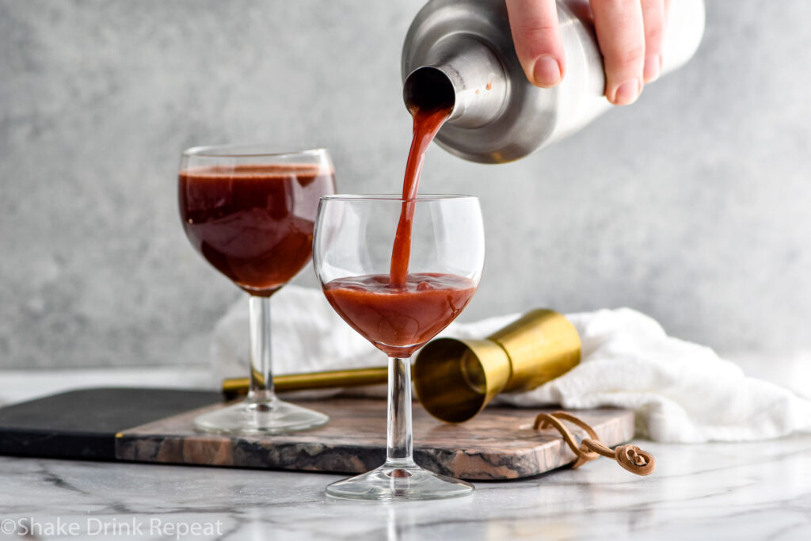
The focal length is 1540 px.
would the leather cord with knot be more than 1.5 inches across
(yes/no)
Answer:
no
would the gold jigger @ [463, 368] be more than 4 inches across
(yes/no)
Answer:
no
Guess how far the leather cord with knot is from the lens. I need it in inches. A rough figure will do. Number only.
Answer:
29
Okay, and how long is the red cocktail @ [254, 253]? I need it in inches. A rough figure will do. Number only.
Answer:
6
